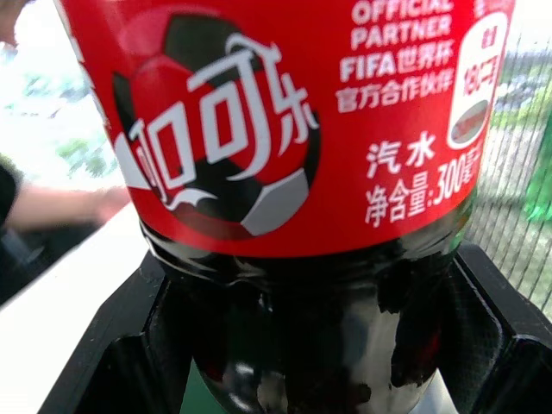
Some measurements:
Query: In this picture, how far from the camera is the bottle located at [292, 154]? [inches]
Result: 1.9 inches
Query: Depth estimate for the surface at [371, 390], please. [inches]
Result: 2.6 inches
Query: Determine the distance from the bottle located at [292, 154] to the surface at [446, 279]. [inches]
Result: 1.8 inches
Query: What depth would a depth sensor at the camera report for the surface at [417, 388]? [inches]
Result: 2.8 inches
